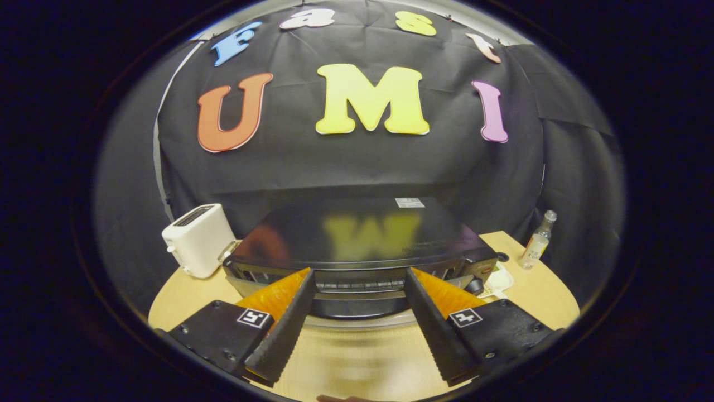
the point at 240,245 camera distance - 7.7 inches
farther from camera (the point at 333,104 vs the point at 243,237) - the point at 243,237
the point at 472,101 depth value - 17.6 inches
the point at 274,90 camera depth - 15.5 inches
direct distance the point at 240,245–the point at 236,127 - 18.8 inches
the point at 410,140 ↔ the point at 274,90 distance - 18.2 inches
